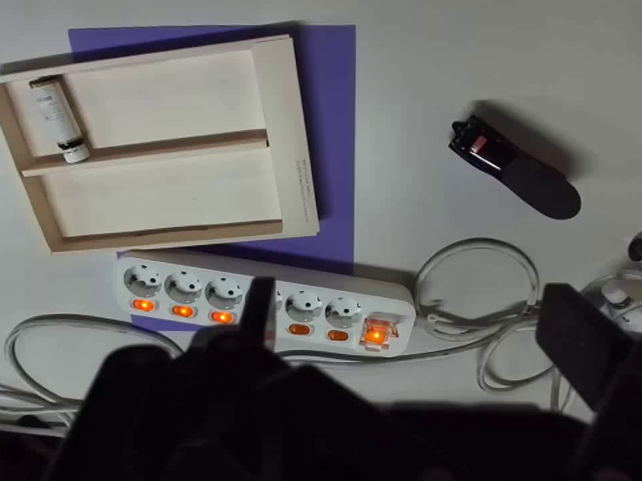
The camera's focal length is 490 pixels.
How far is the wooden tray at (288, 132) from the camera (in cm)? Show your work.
Real span: about 27.8 cm
Edges: (17, 172), (306, 134)
Span in the image = sqrt((306 - 17)^2 + (172 - 134)^2) = 291 px
Depth = focal length * real span / span in the image = 490 * 27.8 / 291 = 46.8 cm
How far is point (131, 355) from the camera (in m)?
0.106
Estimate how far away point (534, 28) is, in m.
0.420
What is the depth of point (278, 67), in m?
0.428
